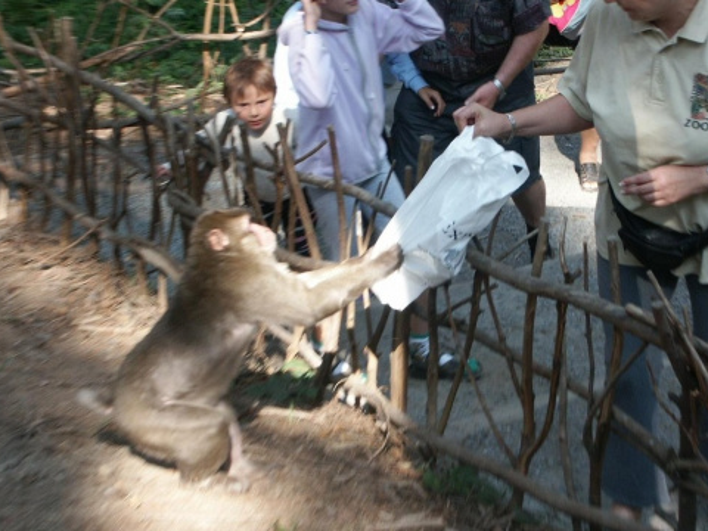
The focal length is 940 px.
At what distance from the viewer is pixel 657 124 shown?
2.33 meters

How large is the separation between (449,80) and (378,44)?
0.55m

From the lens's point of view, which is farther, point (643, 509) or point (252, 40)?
point (252, 40)

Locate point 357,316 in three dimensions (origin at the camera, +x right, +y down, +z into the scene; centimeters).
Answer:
(2, 24, 441)

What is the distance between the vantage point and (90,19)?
8.52 m

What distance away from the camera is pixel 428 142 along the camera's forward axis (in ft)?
8.84

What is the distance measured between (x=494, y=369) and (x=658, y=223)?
4.93 ft

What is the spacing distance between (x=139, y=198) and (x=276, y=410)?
2880 mm

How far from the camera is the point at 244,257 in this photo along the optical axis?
278 centimetres

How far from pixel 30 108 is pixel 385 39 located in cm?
159

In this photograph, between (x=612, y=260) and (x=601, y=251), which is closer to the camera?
(x=612, y=260)

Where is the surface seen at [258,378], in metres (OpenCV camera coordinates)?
(-0.35, 0.42, 3.51)

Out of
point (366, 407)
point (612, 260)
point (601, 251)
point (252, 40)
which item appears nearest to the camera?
point (612, 260)

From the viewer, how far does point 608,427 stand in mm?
2414

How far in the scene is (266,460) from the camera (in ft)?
9.79

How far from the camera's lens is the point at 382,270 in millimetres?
2661

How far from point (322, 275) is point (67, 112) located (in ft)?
5.68

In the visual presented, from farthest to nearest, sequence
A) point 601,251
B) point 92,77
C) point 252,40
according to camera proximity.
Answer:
point 252,40
point 92,77
point 601,251

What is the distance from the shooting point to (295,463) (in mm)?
2982

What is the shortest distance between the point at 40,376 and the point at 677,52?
2.38 m

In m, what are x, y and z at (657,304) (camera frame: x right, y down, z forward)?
(0.64, 0.08, 1.97)

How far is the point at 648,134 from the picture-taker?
235 cm
